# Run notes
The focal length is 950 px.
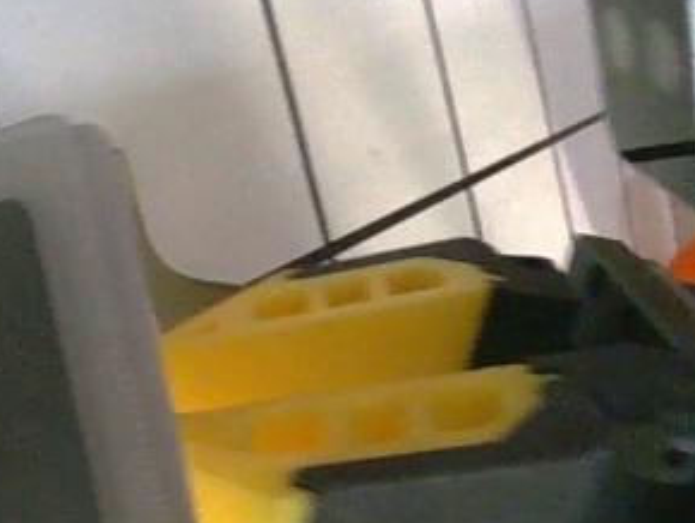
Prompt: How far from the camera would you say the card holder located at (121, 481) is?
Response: approx. 0.089 m

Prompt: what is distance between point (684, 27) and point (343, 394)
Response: approx. 0.064 m

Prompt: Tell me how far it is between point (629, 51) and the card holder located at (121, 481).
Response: approx. 0.092 m

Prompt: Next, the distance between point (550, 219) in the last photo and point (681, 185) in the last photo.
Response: approx. 0.278 m

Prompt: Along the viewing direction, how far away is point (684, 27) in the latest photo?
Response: approx. 0.120 m

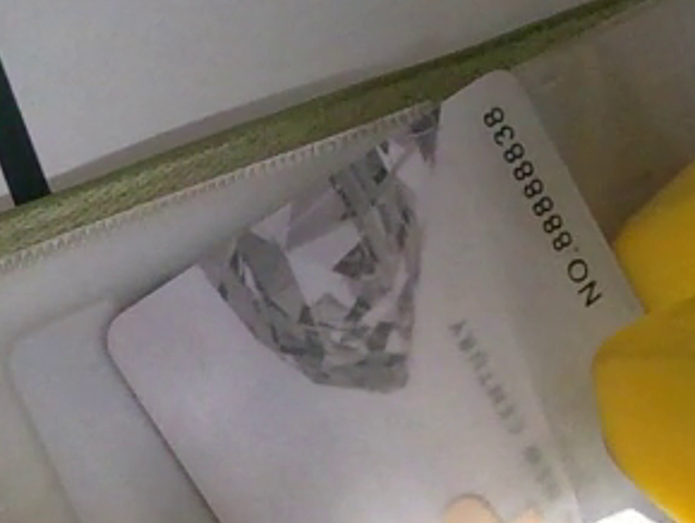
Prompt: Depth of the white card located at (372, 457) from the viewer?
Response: approx. 0.097 m

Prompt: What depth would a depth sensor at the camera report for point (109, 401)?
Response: approx. 0.088 m

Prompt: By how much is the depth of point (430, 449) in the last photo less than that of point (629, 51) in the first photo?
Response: 0.038 m

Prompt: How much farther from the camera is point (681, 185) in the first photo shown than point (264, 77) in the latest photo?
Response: 0.026 m

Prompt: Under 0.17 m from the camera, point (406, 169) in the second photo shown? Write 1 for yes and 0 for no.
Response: 1

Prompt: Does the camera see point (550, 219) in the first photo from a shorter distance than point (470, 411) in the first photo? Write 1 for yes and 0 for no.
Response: 0

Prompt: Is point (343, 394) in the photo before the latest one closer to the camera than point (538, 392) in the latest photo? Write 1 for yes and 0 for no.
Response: 0

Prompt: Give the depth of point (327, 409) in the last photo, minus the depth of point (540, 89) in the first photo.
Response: -0.322 m

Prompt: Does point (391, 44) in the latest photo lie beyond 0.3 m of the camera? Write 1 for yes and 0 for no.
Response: 0

